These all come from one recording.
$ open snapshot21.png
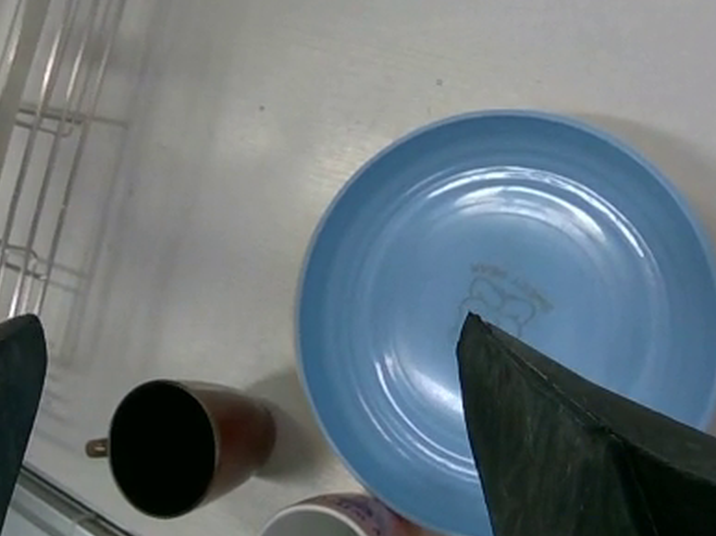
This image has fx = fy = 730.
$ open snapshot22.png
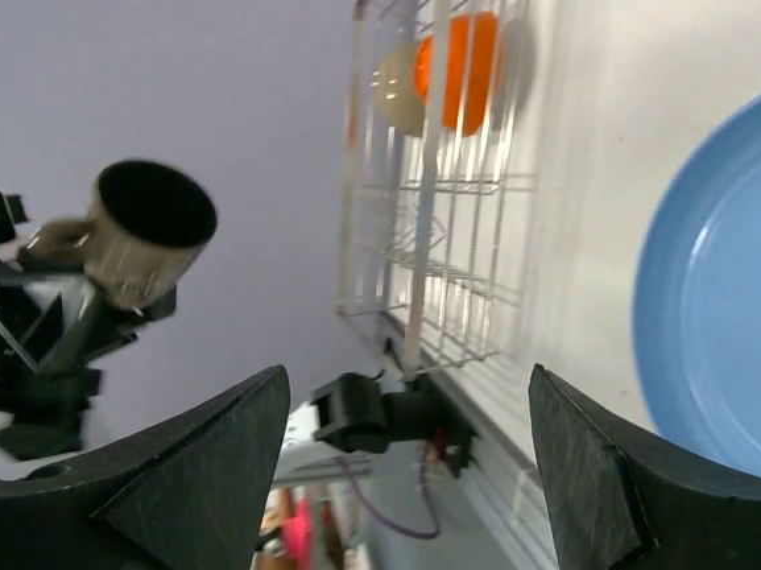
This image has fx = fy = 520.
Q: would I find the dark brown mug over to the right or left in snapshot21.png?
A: left
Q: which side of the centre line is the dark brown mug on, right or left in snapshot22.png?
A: left
